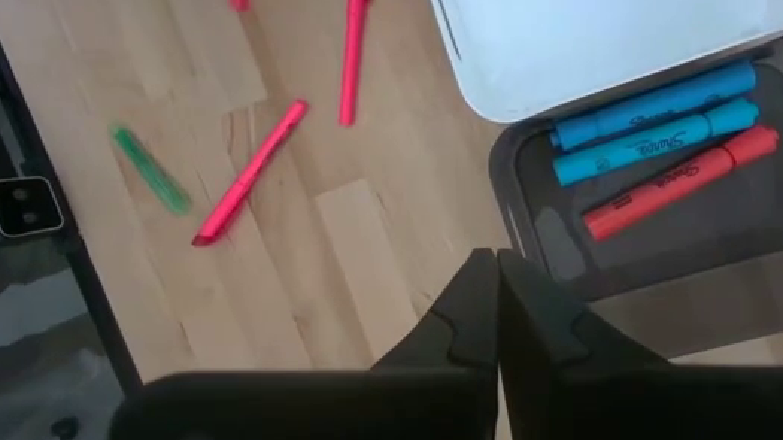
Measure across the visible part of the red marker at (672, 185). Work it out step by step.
Physical span ≈ 12.4 cm
Edge pixels: (587, 230), (776, 131)
Span in the image = sqrt((776 - 587)^2 + (230 - 131)^2) = 213 px
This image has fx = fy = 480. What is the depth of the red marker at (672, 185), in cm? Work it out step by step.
Distance = focal length * physical span / span in the image = 480 * 12.4 / 213 = 27.9 cm
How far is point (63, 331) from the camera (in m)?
0.40
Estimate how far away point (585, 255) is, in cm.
32.6
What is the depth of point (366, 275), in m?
0.35
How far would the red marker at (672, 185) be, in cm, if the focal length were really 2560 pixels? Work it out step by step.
Distance = focal length * physical span / span in the image = 2560 * 12.4 / 213 = 149.0 cm
